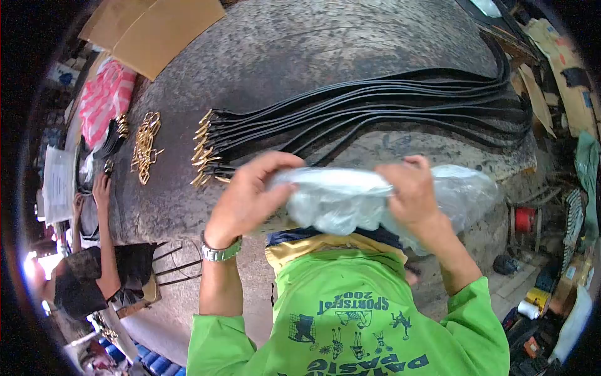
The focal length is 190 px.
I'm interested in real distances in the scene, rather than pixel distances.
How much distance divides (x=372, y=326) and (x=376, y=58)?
0.519 m

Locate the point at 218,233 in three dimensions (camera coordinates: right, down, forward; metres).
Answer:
(-0.120, 0.049, 0.210)

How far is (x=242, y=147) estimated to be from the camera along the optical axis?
338 mm

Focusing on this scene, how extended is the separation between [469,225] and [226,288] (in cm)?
47.4

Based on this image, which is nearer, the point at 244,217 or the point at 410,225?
the point at 244,217

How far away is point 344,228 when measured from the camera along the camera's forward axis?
0.303 meters

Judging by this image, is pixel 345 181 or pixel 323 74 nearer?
pixel 345 181

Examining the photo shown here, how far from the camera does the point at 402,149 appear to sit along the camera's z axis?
0.334m

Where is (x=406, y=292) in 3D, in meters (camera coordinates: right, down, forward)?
(0.190, 0.211, 0.342)

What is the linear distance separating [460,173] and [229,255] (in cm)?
40.1

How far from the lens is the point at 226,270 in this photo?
236 millimetres

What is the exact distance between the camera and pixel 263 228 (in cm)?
36.8

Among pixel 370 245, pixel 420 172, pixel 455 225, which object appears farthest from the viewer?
pixel 370 245

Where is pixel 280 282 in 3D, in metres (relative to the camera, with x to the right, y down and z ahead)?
(-0.096, 0.227, 0.450)

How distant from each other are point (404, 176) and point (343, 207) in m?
0.103

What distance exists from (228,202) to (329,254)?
11.78 inches

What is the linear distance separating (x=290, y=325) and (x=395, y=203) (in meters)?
0.243

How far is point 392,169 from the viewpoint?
0.260 meters

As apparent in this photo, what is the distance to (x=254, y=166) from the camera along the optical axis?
0.225m

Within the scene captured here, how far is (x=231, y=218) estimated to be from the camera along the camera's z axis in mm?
211

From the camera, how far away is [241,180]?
215 mm

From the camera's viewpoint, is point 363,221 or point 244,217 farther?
point 363,221

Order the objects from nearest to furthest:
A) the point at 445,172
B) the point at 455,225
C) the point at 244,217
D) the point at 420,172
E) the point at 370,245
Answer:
the point at 244,217, the point at 420,172, the point at 445,172, the point at 455,225, the point at 370,245
